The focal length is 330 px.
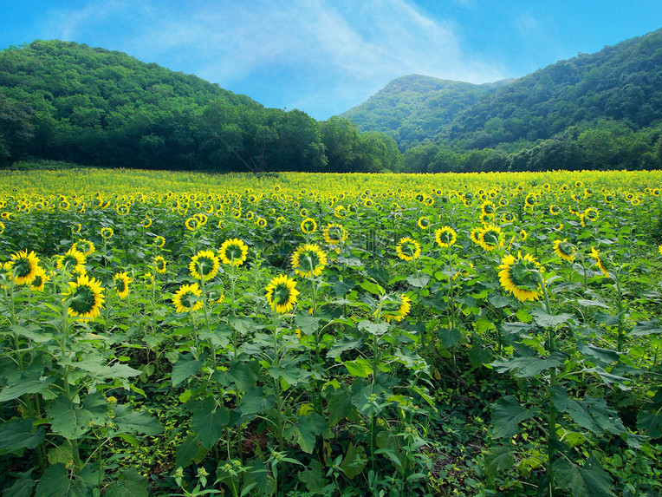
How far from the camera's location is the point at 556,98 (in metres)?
68.7

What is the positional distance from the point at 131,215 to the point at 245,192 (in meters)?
4.53

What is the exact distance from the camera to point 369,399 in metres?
1.83

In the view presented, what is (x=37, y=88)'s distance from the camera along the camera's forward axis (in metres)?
51.2

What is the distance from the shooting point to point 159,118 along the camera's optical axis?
48772 mm

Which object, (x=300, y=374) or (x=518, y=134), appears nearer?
(x=300, y=374)

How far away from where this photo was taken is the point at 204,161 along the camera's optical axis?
47730 mm

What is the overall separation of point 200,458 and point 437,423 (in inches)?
73.0

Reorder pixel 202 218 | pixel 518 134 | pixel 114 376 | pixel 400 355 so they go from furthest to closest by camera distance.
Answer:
pixel 518 134 > pixel 202 218 > pixel 400 355 > pixel 114 376

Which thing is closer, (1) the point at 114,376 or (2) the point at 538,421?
(1) the point at 114,376

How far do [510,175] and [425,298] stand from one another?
22.2 m

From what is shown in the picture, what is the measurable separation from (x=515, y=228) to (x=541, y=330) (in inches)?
111

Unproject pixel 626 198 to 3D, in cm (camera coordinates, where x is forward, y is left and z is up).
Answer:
(830, -739, 126)

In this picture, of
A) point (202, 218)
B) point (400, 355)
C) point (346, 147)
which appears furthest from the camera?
point (346, 147)

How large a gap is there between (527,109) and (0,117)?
293 feet

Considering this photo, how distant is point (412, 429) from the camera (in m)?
1.93

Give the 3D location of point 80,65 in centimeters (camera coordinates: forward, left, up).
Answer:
(6096, 4634, 3379)

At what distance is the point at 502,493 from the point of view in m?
2.06

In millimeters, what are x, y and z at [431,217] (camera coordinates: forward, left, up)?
(5981, -1824, 566)

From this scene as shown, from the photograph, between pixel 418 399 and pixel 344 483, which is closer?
pixel 344 483

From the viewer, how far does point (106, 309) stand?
2.97 metres

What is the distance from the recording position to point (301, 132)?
151 feet

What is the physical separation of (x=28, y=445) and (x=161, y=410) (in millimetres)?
1331
